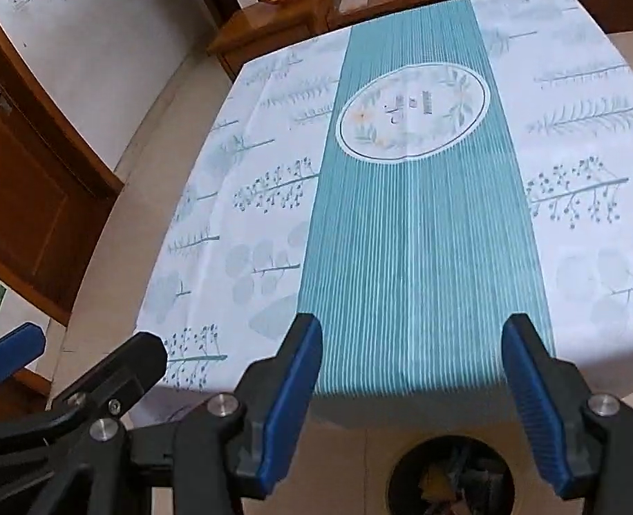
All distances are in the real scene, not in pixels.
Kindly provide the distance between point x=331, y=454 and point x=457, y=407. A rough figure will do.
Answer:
Just about 74 cm.
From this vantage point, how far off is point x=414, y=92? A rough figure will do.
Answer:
That's 52 cm.
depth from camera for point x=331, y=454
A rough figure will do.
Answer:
The camera is 98 cm from point x=331, y=454.
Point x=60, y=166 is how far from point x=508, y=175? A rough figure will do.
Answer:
roughly 240 cm
